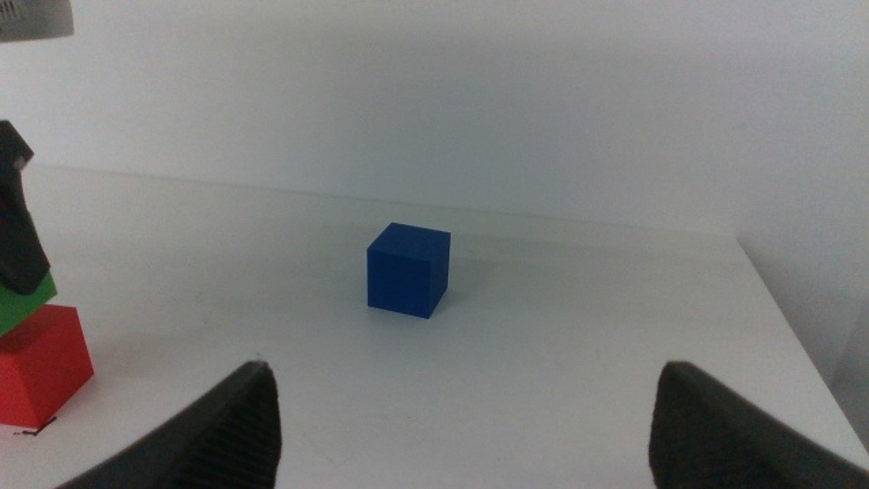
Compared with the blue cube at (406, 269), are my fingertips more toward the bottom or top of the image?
bottom
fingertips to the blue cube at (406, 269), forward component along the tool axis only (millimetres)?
314 millimeters
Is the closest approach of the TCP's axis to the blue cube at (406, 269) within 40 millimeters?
no
